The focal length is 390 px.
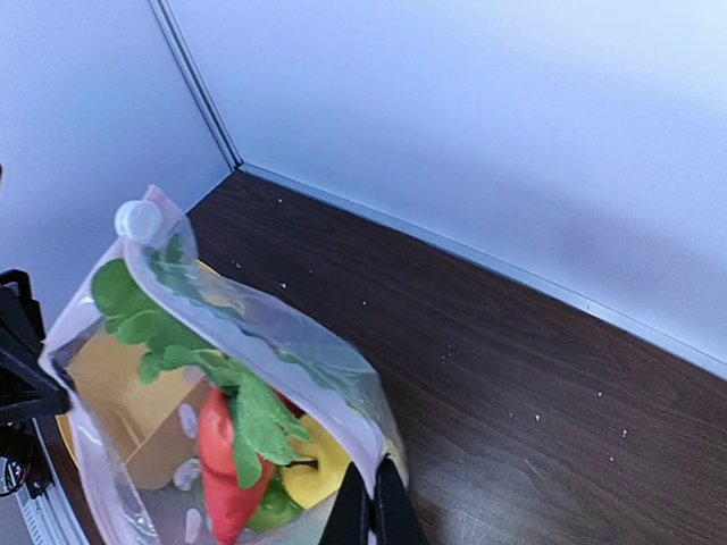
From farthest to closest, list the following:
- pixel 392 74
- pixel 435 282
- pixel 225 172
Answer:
1. pixel 225 172
2. pixel 435 282
3. pixel 392 74

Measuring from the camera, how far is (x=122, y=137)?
25.49 inches

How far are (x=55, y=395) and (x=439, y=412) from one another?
1.290 ft

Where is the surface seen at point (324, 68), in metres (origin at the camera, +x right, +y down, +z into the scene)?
(-0.064, -0.289, 0.499)

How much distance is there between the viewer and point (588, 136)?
0.334m

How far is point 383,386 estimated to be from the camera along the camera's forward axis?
464 millimetres

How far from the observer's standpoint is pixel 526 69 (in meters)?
0.328

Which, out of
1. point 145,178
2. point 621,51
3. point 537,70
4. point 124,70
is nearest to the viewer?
point 621,51

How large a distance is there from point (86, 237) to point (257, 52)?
1.676 ft

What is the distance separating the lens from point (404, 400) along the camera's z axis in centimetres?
44.8

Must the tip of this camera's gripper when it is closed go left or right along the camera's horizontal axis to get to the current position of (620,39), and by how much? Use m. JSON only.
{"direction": "right", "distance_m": 0.217}

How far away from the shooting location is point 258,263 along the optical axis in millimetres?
638

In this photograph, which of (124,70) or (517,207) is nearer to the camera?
(517,207)

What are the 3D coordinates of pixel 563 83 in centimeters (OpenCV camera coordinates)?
(19.0, -18.2, 31.3)

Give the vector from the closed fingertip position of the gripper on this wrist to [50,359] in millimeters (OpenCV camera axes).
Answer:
(-143, -15, 35)

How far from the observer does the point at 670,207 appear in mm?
315

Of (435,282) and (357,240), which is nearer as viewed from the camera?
(435,282)

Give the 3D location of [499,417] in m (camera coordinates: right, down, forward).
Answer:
(0.152, 0.171, 0.410)

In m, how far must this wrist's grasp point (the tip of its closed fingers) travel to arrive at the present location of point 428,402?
0.370

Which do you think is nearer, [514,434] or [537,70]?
[537,70]

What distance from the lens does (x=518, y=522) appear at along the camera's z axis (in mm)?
330

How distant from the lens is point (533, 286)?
20.10 inches

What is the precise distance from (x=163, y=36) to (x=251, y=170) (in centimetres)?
37.2

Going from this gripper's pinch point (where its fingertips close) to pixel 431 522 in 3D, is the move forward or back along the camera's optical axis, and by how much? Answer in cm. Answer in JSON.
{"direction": "forward", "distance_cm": 25.9}

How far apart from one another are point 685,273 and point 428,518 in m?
0.406

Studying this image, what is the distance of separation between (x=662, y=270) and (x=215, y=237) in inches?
29.00

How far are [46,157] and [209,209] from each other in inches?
14.66
